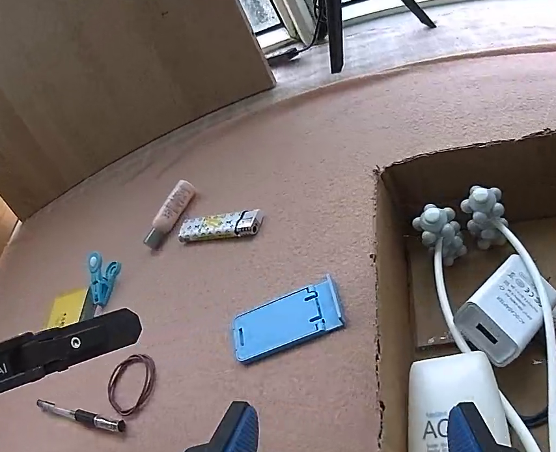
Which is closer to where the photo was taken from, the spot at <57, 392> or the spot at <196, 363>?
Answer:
the spot at <196, 363>
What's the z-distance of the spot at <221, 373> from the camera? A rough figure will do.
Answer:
around 0.25 metres
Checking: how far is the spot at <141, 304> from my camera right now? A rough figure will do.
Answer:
around 0.33 metres
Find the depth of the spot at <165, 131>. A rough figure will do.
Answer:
around 0.53 metres
